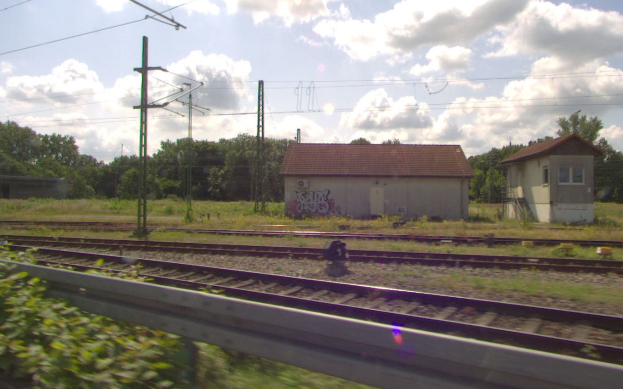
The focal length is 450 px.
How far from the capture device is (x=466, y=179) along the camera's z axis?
36.1 m

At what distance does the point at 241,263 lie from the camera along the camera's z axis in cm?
1267

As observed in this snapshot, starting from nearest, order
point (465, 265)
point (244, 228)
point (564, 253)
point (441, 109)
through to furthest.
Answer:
point (465, 265) → point (564, 253) → point (441, 109) → point (244, 228)

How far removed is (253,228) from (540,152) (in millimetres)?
20581

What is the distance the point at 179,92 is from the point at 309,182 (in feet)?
50.0

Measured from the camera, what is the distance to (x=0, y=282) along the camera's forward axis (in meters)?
4.48

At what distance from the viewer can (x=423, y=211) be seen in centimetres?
3642

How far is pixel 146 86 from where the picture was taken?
2093 cm

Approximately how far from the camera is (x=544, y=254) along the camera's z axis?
13.6 meters

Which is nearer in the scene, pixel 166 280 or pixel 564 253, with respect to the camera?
pixel 166 280

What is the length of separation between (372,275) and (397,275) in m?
0.62

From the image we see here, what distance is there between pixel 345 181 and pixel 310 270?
26.1 m

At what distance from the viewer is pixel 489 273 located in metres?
10.5

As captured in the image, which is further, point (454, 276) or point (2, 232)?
point (2, 232)

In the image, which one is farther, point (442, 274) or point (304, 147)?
point (304, 147)

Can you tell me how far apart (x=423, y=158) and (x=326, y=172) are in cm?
886

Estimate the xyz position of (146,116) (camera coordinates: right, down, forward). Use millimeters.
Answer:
(-7314, -3355, 21028)

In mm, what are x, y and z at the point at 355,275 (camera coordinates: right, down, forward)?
(1015, 1761, 10176)

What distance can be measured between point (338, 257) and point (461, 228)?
55.1 ft

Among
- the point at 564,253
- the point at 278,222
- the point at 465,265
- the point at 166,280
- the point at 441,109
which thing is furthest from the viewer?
the point at 278,222

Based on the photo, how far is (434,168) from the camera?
36.9 meters

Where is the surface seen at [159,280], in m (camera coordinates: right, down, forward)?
(-2.99, 1.63, 9.32)

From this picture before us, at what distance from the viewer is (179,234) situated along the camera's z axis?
21.4 metres
